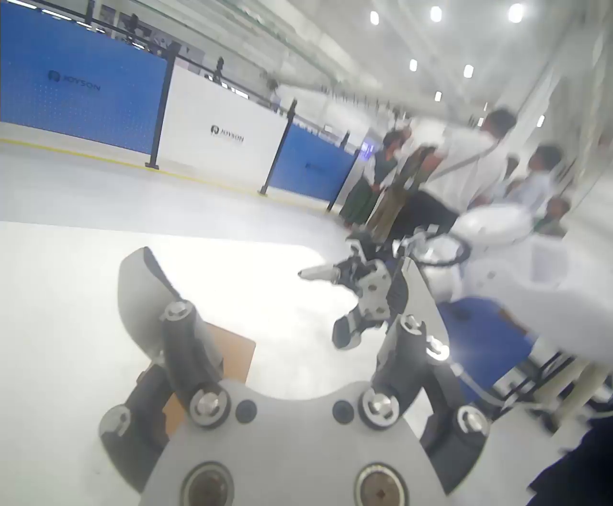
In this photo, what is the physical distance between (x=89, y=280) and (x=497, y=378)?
0.83 m

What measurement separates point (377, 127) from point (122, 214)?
4.94 metres

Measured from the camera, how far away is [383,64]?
4.79 meters

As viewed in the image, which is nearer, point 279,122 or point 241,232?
point 241,232

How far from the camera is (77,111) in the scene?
78.88 inches

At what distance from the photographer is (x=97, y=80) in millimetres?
1945

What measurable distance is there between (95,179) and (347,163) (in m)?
3.23

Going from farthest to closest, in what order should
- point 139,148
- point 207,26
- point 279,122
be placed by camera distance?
point 207,26
point 279,122
point 139,148

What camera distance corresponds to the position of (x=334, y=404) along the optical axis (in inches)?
2.40

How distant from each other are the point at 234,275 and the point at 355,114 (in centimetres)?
513.0

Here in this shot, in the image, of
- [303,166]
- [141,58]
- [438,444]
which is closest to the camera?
[438,444]

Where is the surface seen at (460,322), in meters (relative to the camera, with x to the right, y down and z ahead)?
(0.409, 0.174, 0.558)

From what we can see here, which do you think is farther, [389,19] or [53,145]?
[389,19]

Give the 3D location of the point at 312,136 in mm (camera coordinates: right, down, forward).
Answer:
(206, -1602, 3128)

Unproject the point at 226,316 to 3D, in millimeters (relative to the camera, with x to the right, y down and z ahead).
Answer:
(-120, 108, 385)

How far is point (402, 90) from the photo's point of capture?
5224mm

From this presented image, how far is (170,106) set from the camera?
2335mm

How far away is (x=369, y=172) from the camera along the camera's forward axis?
3.39 metres

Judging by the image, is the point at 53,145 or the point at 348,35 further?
the point at 348,35

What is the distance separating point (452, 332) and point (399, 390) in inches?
25.43

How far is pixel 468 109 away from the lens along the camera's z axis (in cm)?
504.6

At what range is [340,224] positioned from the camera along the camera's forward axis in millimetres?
3786

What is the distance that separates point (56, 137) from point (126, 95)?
31.74 inches
